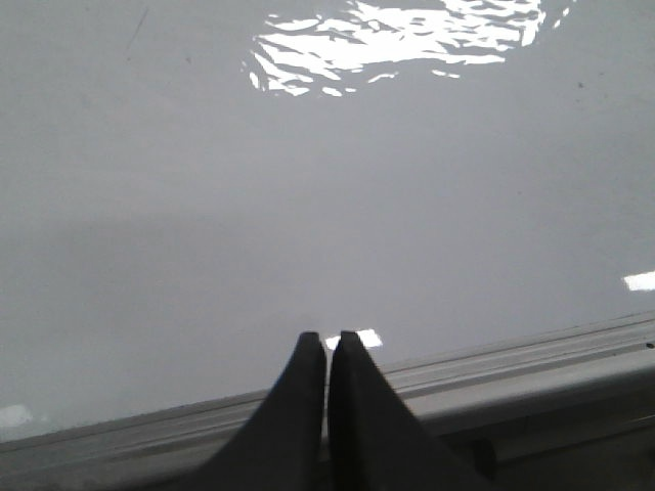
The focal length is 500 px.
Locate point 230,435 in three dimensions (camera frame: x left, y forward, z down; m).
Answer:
(0.029, 0.151, 0.062)

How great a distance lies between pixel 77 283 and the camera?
151 millimetres

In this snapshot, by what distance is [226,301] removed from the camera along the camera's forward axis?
156 millimetres

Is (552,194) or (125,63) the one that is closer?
(125,63)

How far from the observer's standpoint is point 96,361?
0.150m

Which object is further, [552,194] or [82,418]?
[552,194]

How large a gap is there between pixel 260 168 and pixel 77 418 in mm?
93

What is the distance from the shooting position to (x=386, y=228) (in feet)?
0.561

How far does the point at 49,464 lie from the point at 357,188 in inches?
4.87

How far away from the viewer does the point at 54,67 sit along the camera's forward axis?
0.532ft

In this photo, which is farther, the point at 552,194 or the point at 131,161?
the point at 552,194

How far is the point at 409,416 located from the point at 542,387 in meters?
0.100

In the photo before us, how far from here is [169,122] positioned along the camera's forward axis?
6.50 inches

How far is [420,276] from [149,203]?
3.56 inches

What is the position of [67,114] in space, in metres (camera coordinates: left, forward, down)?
(0.082, 0.161, -0.035)

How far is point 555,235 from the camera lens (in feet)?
0.606

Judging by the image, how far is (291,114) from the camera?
176 millimetres

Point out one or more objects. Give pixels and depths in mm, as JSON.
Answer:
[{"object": "rail", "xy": [532, 369], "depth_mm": 166}]
